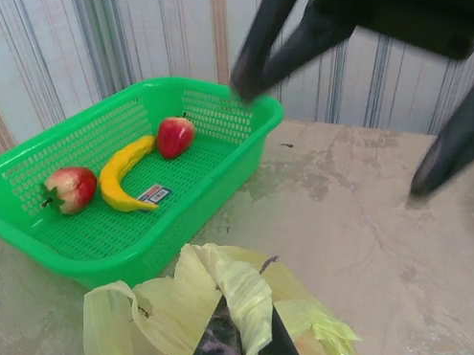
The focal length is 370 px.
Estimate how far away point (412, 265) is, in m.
0.416
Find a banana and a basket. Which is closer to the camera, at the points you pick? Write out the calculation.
Banana: at (111, 180), depth ≈ 50.8 cm
Basket: at (186, 225), depth ≈ 41.3 cm
Compare the depths: 41.3 < 50.8
Closer: basket
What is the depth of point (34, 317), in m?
0.384
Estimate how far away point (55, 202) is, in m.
0.473
